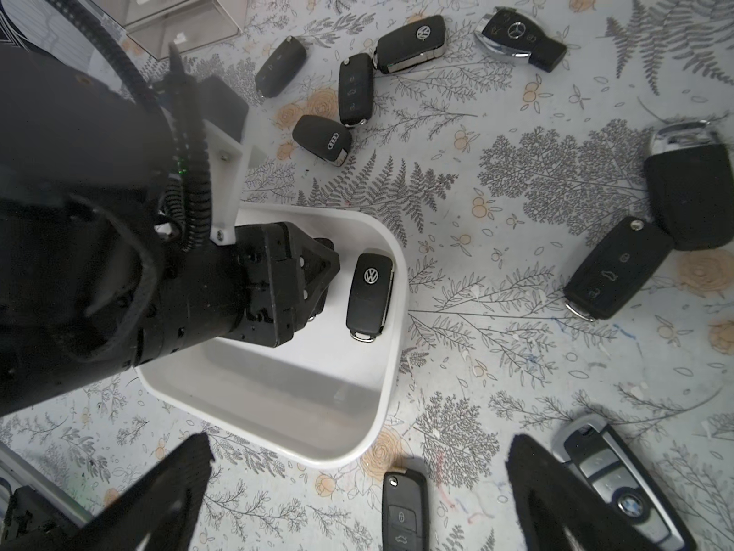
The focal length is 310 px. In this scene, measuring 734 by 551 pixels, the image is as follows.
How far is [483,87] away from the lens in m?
0.271

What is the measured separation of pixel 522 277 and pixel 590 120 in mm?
122

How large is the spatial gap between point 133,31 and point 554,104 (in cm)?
50.2

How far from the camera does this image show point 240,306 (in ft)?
0.598

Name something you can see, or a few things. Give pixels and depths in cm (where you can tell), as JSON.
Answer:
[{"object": "black VW car key", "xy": [368, 295], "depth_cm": 25.6}, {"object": "storage box", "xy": [392, 333]}]

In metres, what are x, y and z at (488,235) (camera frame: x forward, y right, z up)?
(0.251, 0.097, 0.030)

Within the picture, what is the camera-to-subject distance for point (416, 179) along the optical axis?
0.915 feet

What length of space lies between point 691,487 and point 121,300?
1.049 feet

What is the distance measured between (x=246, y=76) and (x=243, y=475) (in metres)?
0.415

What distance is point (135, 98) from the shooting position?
4.17 inches

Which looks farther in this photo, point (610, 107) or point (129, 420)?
point (129, 420)

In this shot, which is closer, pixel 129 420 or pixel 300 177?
pixel 300 177

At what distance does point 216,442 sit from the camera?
1.007ft

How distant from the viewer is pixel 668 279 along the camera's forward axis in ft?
0.686

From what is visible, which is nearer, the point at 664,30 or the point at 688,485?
the point at 688,485

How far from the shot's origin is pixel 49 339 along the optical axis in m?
0.111

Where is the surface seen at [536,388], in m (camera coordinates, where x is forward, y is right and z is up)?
(0.224, 0.121, -0.075)

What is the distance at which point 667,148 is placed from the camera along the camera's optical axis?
0.686ft
